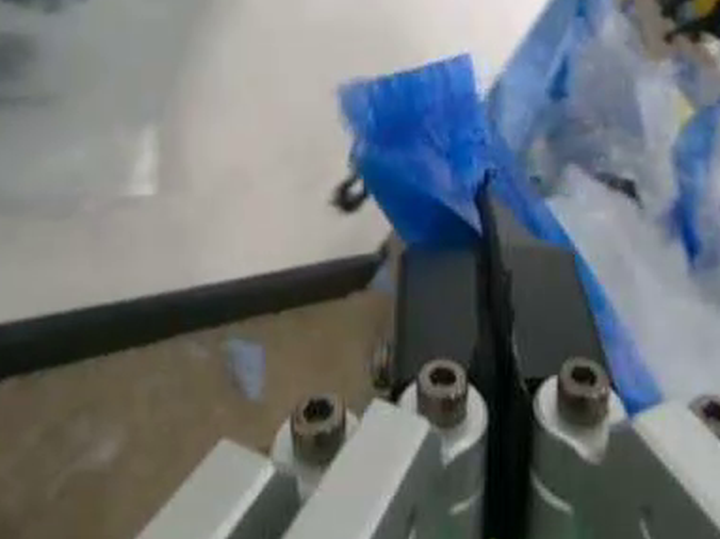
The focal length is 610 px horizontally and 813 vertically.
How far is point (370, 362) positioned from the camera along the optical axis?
71.3 centimetres

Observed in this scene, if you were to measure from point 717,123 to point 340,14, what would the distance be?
1.922 feet

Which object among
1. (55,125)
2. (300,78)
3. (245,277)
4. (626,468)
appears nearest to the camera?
(626,468)

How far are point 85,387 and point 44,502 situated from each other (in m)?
0.075

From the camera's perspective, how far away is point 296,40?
40.5cm

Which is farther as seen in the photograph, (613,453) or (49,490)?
(49,490)

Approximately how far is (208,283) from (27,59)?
294mm

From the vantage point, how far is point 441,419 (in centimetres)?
8.9

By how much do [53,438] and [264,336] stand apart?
20.6cm

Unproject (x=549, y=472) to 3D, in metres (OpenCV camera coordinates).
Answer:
(0.027, 0.022, 0.085)

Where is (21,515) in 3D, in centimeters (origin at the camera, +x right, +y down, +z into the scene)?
(-22.8, 12.4, 44.3)

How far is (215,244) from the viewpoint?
523 mm

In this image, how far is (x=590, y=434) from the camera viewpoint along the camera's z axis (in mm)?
83

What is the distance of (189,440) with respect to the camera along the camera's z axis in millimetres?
538

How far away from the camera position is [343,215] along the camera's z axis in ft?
2.036

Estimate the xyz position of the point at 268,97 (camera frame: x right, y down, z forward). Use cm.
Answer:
(-6.3, -9.1, 43.0)

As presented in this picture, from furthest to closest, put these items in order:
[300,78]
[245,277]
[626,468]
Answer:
[245,277]
[300,78]
[626,468]

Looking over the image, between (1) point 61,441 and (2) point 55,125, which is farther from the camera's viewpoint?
(1) point 61,441

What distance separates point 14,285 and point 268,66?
0.658 feet

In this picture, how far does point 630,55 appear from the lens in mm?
874

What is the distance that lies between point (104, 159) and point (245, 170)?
15.0 centimetres

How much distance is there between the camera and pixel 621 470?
3.01 inches

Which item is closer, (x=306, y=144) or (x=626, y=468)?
(x=626, y=468)
